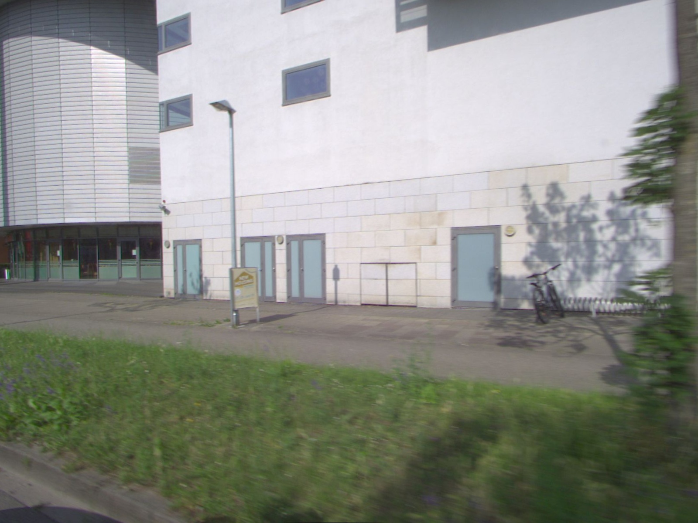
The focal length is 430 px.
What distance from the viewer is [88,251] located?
75947mm

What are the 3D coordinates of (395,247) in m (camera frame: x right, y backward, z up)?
(1.35, -12.58, 0.39)

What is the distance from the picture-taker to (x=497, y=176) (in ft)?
37.4

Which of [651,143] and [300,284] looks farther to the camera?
[300,284]

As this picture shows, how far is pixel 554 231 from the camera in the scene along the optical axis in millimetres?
10816

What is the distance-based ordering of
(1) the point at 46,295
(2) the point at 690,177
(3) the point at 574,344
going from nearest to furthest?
(2) the point at 690,177 → (3) the point at 574,344 → (1) the point at 46,295

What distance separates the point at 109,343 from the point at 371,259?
783 centimetres

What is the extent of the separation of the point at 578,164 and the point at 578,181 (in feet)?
1.32

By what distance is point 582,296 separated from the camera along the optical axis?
34.7ft

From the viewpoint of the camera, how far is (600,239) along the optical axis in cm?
1041

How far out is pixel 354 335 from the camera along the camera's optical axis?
810 centimetres

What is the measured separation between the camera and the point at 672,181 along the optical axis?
2747 mm

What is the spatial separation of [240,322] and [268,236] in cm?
522

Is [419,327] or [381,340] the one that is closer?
[381,340]

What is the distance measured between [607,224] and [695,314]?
28.9ft

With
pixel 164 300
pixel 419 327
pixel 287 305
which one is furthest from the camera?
pixel 164 300

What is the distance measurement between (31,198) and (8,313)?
1531cm

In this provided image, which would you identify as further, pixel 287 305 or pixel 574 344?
pixel 287 305

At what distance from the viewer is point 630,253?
1013 centimetres

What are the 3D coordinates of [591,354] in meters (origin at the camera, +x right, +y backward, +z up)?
(3.50, -6.32, -1.30)

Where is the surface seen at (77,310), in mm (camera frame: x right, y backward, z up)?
(-8574, -13196, -1483)

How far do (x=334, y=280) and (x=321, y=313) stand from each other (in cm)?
198

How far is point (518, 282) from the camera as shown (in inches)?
440
